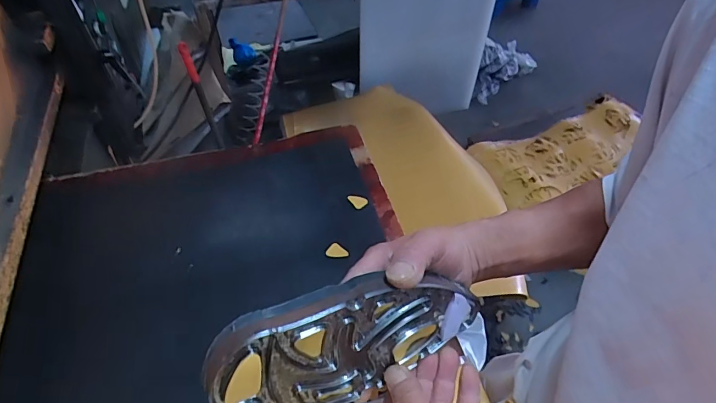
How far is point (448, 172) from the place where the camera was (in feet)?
5.65

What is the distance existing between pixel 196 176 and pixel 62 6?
36.5 centimetres

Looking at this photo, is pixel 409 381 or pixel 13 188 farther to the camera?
pixel 13 188

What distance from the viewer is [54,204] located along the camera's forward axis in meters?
0.65

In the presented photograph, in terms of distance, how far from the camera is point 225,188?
0.67 metres

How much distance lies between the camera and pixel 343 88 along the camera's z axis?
78.14 inches

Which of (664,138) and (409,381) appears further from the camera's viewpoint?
(409,381)

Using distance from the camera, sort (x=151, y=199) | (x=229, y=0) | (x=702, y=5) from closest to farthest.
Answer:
(x=702, y=5), (x=151, y=199), (x=229, y=0)

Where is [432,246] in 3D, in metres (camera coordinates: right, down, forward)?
(0.058, 0.035, 0.322)

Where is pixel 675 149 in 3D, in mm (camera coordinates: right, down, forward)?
(189, -31, 246)

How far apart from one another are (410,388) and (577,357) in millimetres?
127

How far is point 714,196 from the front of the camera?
218mm

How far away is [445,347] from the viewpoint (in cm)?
36.8

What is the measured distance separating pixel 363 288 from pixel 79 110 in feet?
2.58

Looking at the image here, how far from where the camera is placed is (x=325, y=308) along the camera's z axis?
0.28 meters

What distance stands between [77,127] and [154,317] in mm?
457

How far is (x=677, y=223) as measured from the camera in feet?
0.78

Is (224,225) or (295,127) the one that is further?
(295,127)

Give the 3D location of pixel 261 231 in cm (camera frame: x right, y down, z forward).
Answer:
(-14.4, 4.5, 61.9)

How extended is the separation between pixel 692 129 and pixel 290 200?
0.51 metres

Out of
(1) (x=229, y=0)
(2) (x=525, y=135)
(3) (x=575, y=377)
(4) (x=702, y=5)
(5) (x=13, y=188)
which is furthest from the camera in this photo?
(2) (x=525, y=135)

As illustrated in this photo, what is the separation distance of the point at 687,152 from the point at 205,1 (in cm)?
177.1

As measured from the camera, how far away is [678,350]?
0.23m
